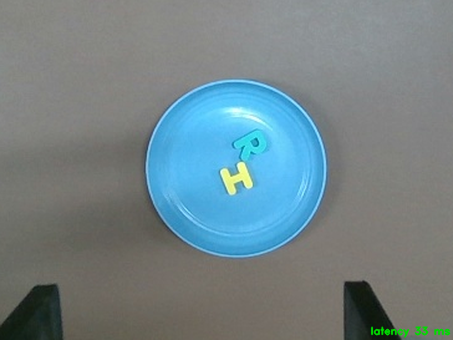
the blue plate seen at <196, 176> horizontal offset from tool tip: left by 0.030 m
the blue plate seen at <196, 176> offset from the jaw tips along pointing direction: 0.378 m
